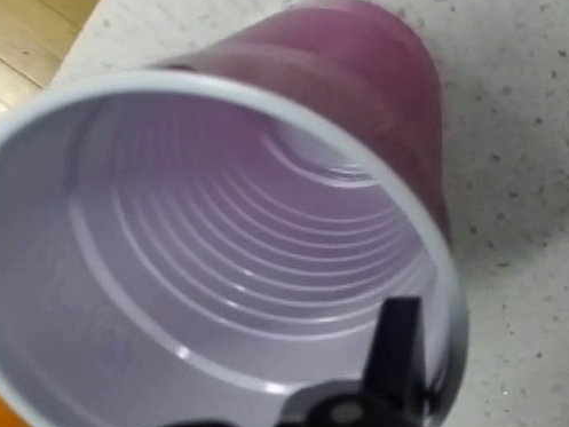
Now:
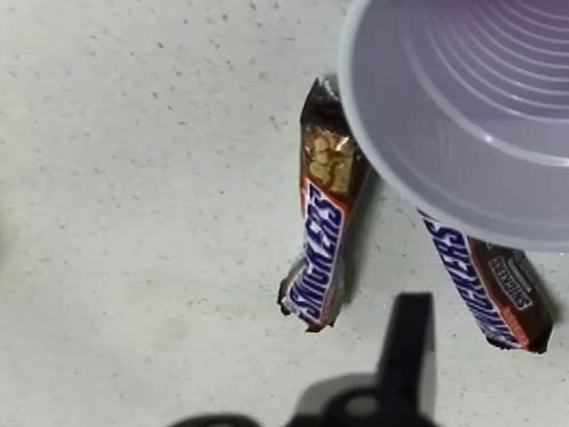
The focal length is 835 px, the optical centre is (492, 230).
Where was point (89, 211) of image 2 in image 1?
hidden
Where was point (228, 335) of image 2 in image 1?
out of view
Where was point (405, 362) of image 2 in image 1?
on the gripper
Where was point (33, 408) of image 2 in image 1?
out of view
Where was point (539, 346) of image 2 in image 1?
out of view
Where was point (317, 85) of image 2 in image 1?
out of view
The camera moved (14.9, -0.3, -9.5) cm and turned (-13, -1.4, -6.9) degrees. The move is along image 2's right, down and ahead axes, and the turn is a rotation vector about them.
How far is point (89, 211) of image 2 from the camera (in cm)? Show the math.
Same point in image 1: hidden, so can't triangulate
Depth by eye: about 41.3 cm
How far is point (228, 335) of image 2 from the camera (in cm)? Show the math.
Same point in image 1: out of view, so can't triangulate
Depth by eye: about 46.1 cm
